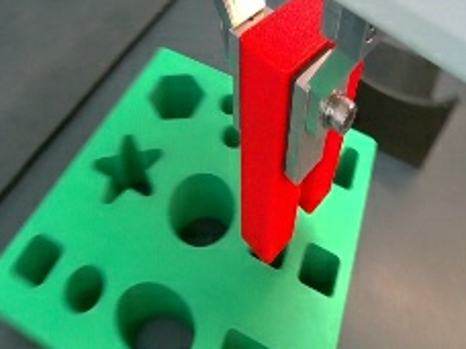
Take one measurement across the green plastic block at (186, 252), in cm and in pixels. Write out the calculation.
True size ≈ 22.8 cm
Edges: (52, 193), (341, 320)
Size in the image = √((341 - 52)² + (320 - 193)²) = 316 px
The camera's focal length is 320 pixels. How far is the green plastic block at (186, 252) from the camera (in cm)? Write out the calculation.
Depth = focal length × true size / size in the image = 320 × 22.8 / 316 = 23.1 cm
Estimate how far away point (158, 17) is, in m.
0.446
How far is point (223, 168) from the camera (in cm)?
27.1
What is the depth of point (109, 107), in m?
0.362
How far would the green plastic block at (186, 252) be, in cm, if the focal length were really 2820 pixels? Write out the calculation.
Depth = focal length × true size / size in the image = 2820 × 22.8 / 316 = 203.5 cm
